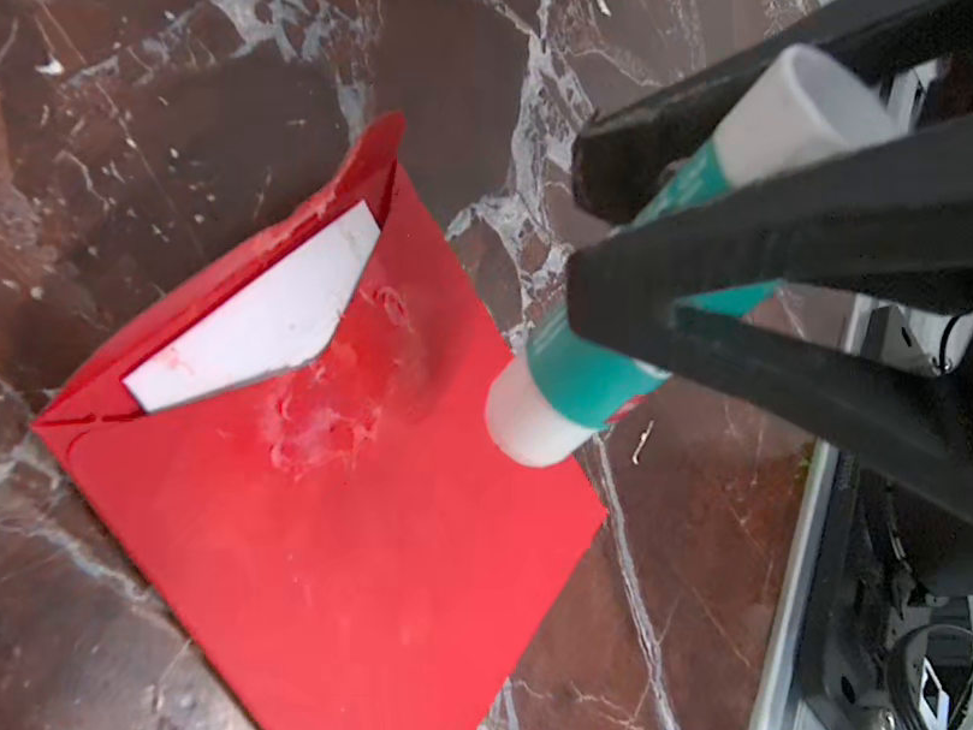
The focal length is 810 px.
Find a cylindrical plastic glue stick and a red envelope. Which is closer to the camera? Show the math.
Cylindrical plastic glue stick: at (810, 111), depth ≈ 10.7 cm
Red envelope: at (360, 557), depth ≈ 17.6 cm
Compare the depths: 10.7 < 17.6
Closer to the camera: cylindrical plastic glue stick
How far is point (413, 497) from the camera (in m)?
0.189
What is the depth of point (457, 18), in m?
0.241
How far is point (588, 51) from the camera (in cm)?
28.3
